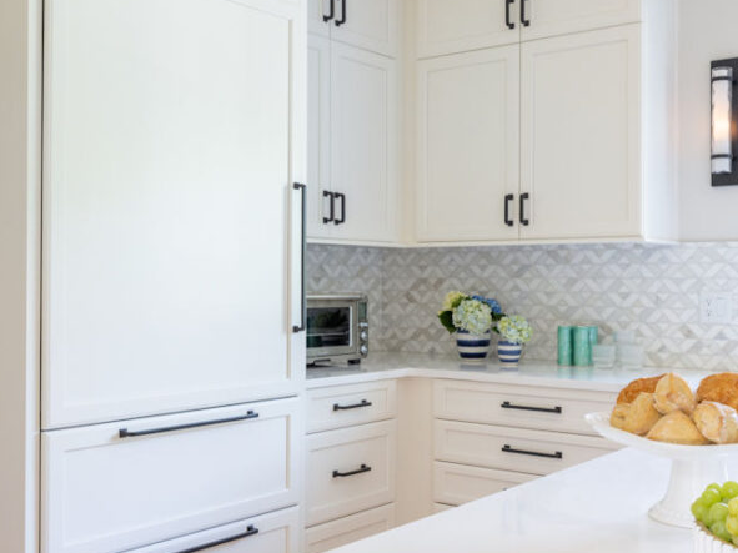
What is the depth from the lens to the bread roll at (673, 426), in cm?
121.2
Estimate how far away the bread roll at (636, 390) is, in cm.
134.8
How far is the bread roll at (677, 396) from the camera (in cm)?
125.2
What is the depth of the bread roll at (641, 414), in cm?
125.8
